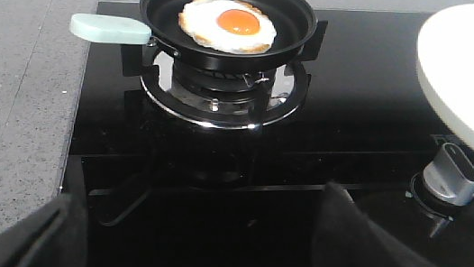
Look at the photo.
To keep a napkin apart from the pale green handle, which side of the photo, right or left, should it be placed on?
right

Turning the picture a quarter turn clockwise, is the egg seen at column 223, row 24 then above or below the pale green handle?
below

